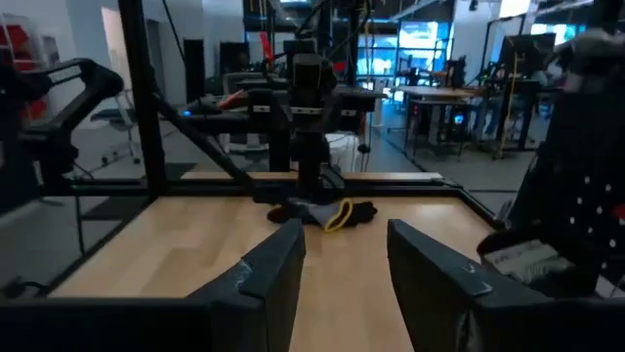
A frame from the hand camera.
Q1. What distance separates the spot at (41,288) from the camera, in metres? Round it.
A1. 0.42 metres.

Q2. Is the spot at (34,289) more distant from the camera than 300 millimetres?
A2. Yes.

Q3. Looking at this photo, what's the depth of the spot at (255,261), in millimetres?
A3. 74 millimetres.

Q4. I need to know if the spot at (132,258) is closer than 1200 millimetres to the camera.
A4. Yes.

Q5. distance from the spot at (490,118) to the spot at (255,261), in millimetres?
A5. 4690 millimetres.

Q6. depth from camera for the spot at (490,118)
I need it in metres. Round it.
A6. 4.09 metres.

